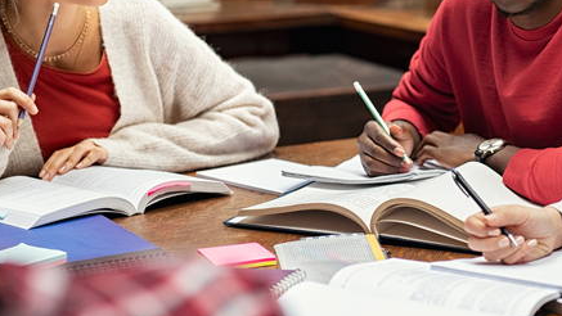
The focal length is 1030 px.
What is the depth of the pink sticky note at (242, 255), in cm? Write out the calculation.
Endpoints: (204, 256), (273, 254)
Real size ≈ 9.9 cm
Size in the image = √((273 - 204)² + (256 - 254)²) = 69 px
Distance from the camera = focal length · real size / size in the image = 1030 · 9.9 / 69 = 147.8 cm
